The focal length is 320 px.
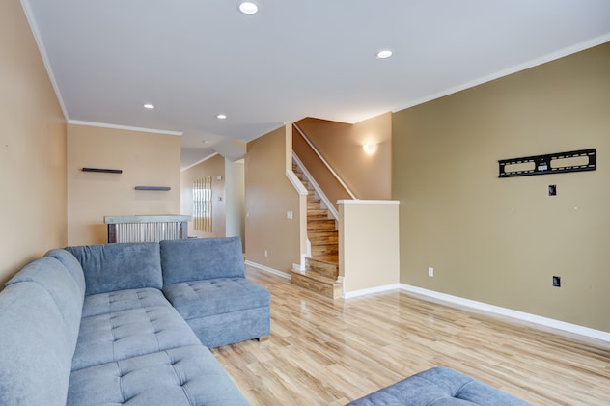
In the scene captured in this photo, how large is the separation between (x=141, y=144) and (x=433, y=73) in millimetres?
4941

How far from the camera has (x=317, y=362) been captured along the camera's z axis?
2.51m

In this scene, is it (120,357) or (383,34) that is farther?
(383,34)

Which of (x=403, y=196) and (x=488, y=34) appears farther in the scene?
(x=403, y=196)

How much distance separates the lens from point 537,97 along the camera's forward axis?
3325 millimetres

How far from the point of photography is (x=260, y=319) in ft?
9.35

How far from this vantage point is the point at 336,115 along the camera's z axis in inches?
202

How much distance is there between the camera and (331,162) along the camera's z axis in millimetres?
6241

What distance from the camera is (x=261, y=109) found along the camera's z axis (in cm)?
473

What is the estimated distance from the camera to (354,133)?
5629 mm

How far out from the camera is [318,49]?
9.79 ft

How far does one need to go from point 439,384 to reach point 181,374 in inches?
43.9

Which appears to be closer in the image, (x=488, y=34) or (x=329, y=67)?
(x=488, y=34)

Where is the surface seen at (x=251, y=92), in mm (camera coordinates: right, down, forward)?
(-670, -1388, 4048)

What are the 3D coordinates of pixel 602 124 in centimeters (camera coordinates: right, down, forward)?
(268, -70, 290)

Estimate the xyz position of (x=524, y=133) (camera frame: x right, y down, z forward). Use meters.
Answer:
(2.33, -0.74, 3.42)

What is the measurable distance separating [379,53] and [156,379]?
10.0 ft

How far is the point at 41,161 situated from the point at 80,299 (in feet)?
5.49

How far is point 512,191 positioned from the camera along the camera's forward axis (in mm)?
3510

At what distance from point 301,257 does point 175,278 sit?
2.40 m

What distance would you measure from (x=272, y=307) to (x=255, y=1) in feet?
10.2

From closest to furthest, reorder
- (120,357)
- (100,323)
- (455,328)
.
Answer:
(120,357) < (100,323) < (455,328)

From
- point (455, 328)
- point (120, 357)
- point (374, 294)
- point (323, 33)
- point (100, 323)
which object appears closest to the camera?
point (120, 357)
